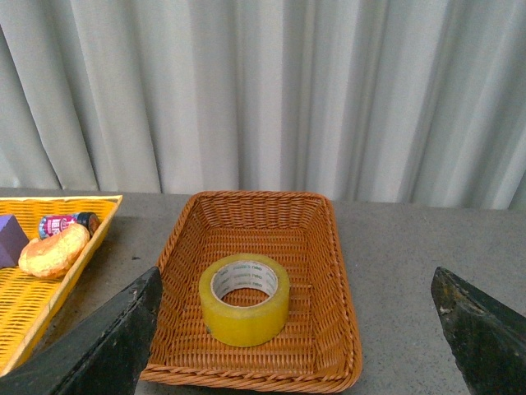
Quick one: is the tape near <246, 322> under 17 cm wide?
Yes.
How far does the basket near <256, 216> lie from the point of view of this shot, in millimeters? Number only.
589
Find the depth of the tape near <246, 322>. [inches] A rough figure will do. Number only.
14
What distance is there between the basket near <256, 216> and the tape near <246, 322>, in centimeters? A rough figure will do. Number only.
26
